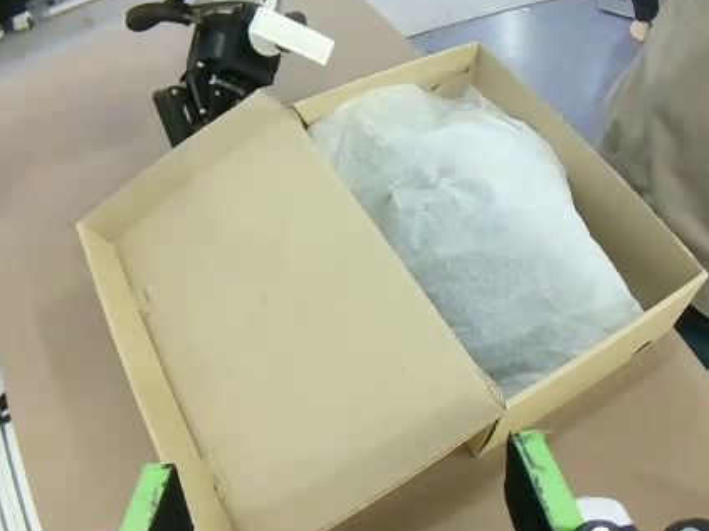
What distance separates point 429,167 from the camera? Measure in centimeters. 48.1 centimeters
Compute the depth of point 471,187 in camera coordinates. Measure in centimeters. 45.6 centimeters
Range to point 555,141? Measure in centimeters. 50.6 centimeters
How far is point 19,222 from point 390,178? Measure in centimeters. 47.0 centimeters
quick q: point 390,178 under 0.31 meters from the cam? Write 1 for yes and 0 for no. 0
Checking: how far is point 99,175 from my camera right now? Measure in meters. 0.691 meters
